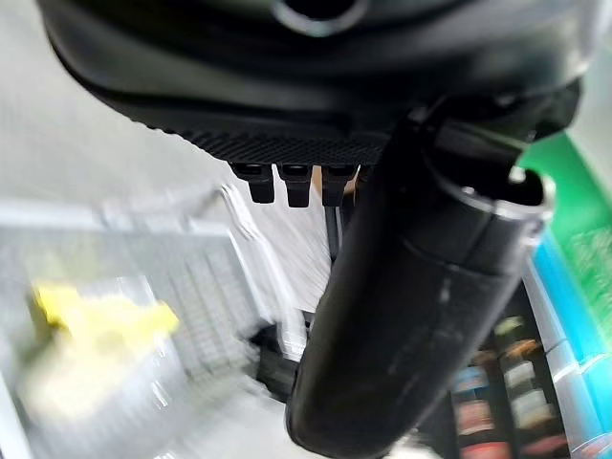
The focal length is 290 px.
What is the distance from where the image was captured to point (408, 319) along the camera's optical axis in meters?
0.06

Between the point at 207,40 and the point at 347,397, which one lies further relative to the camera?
the point at 347,397

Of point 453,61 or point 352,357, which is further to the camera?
point 352,357

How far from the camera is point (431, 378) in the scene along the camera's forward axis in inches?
2.67

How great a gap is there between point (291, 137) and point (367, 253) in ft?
0.11

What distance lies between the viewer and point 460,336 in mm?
61

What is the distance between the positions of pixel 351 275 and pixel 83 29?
6.5 centimetres

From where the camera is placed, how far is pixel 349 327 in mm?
68

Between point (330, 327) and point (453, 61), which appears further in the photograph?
point (330, 327)

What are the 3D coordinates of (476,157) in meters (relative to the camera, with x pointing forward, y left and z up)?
(0.052, -0.028, 0.016)

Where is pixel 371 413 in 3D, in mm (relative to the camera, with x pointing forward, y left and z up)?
(78, -14, -46)

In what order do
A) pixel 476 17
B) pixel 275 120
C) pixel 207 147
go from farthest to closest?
pixel 207 147, pixel 275 120, pixel 476 17

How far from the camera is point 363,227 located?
0.06 metres

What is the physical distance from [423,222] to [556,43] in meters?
0.03

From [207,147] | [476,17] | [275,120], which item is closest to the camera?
[476,17]

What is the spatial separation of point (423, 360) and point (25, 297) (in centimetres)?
32.5

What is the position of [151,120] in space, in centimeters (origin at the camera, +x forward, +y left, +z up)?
(6.6, 3.9, 2.8)

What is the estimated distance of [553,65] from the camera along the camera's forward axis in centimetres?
4.5

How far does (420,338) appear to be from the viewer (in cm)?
6.2

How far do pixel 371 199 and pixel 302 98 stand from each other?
0.02 metres

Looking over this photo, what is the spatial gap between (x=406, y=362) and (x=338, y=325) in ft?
0.06

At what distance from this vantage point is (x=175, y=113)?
2.50 inches

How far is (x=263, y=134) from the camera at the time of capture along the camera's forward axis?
71mm
